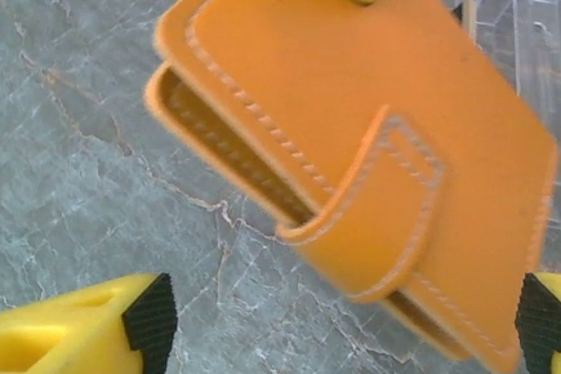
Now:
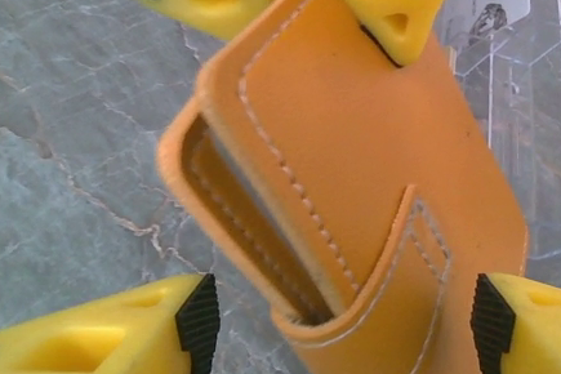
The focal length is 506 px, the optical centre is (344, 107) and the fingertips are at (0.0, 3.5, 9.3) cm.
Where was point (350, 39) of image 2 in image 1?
out of view
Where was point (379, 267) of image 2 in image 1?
[350, 173]
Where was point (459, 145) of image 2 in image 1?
[452, 70]
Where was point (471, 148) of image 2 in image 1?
[469, 74]
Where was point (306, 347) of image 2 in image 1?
[299, 244]
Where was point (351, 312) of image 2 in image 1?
[326, 210]
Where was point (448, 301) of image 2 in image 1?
[441, 206]
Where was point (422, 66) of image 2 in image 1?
[395, 2]
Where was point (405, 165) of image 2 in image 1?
[378, 88]
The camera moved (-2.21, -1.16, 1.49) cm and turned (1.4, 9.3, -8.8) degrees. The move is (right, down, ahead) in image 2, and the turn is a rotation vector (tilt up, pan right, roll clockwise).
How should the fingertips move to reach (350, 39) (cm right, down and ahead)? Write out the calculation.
In image 1: out of view, so can't triangulate
Depth ≈ 8.4 cm
Right of the camera = (x − centre x) × depth ÷ focal length = (350 − 344) × 8.4 ÷ 506 = 0.1 cm
Down from the camera = (y − centre y) × depth ÷ focal length = (39 − 107) × 8.4 ÷ 506 = -1.1 cm
From the fingertips = (right, down, depth) − fingertips = (0.1, -1.1, 8.4) − (0.0, 3.5, 9.3) = (0.1, -4.6, -0.9) cm
Between the fingers? no
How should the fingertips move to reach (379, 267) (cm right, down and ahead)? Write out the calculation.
In image 1: (350, 173)
Lens distortion: small
Corrected for the turn = (350, 173) rotated by (-1.4, -9.3, 8.8) degrees = (256, 180)
Shift in x = 256 − 379 = -123 px
Pixels from centre = 256 − 344 = -88 px
Depth = (focal length × move right − pixels from centre × move ahead) ÷ shift = (506 × (-2.21) − (-88) × 1.49) ÷ (-123) = (-1118.26 − (-131.12)) ÷ (-123) = -987.14 ÷ (-123) = 8.0 cm
Right of the camera = (x − centre x) × depth ÷ focal length = (379 − 344) × 8.0 ÷ 506 = 0.6 cm
Down from the camera = (y − centre y) × depth ÷ focal length = (267 − 107) × 8.0 ÷ 506 = 2.5 cm
From the fingertips = (right, down, depth) − fingertips = (0.6, 2.5, 8.0) − (0.0, 3.5, 9.3) = (0.6, -1.0, -1.3) cm
Between the fingers? maybe
